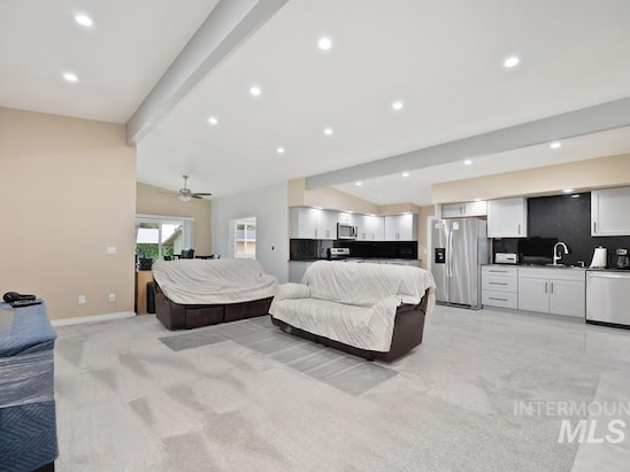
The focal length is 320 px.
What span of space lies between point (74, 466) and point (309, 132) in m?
4.44

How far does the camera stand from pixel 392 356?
312cm

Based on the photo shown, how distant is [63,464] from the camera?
166cm

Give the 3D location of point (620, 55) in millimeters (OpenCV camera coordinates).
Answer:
(2567, -1517, 2774)

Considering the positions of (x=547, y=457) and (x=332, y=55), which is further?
(x=332, y=55)

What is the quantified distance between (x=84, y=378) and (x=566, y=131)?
5528 mm

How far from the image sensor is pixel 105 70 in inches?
137

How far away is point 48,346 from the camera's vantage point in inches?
56.8

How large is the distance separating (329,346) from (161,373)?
1698 mm

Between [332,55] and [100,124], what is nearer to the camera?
[332,55]

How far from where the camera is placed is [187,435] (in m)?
1.92

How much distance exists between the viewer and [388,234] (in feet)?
27.8

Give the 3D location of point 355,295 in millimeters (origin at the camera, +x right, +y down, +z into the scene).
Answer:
(496, 731, 3952)

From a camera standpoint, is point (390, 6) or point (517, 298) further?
point (517, 298)

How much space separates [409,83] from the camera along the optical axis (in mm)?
3398

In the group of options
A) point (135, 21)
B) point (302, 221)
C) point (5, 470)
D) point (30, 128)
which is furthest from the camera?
point (302, 221)

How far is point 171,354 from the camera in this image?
332 cm

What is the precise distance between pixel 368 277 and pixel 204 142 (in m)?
3.85

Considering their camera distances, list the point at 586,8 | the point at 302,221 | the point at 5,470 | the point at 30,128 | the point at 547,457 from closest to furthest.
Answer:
the point at 5,470, the point at 547,457, the point at 586,8, the point at 30,128, the point at 302,221

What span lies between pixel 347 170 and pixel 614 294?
4564 mm

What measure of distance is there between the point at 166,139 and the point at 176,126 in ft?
2.37

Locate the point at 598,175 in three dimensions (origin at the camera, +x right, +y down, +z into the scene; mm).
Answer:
(4105, -879, 4757)

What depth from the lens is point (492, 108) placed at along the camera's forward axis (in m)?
3.76
